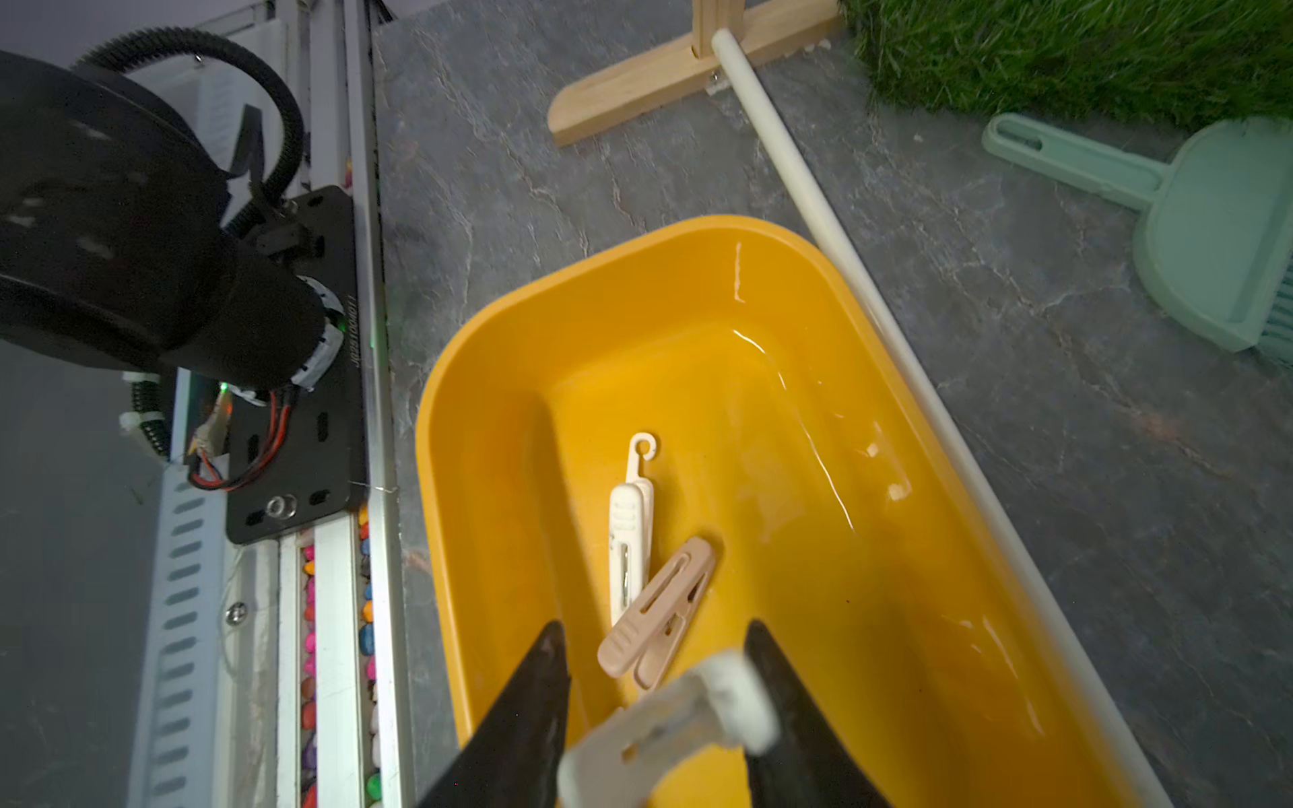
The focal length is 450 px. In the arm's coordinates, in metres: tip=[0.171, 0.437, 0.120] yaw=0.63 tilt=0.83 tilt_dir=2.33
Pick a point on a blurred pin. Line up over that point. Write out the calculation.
Blurred pin: pixel (671, 728)
Where the gripper would land: (682, 614)
Error right in the picture ~ 0.005 m (measured in the arm's xy plane; from this camera angle, the point appears left of the landing spot)
Error up in the picture ~ -0.012 m
Picture right, in the arm's axes = (cos(yaw), sin(yaw)) = (cos(0.63), sin(0.63)) = (0.808, 0.589)
Picture up, in the arm's axes = (-sin(yaw), cos(yaw)) = (-0.589, 0.808)
Move = error right * picture right + error up * picture up = 0.005 * (0.808, 0.589) + (-0.012) * (-0.589, 0.808) = (0.011, -0.007) m
Goal = tip + move = (0.171, 0.437) + (0.011, -0.007) = (0.182, 0.430) m
Length of the move = sqrt(0.011**2 + (-0.007)**2) = 0.013 m
Lined up to begin with (within 0.02 m)? 0.013 < 0.02, so yes
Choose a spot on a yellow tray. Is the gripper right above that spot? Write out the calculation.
Yellow tray: pixel (490, 390)
Where the gripper would land: (682, 614)
Error right in the picture ~ -0.078 m
Error up in the picture ~ 0.081 m
Picture right, in the arm's axes = (cos(yaw), sin(yaw)) = (cos(0.63), sin(0.63)) = (0.808, 0.589)
Picture up, in the arm's axes = (-sin(yaw), cos(yaw)) = (-0.589, 0.808)
Move = error right * picture right + error up * picture up = -0.078 * (0.808, 0.589) + 0.081 * (-0.589, 0.808) = (-0.111, 0.020) m
Goal = tip + move = (0.171, 0.437) + (-0.111, 0.020) = (0.060, 0.457) m
Length of the move = sqrt((-0.111)**2 + 0.020**2) = 0.113 m
Lined up (within 0.02 m)? 0.113 >= 0.02, so no
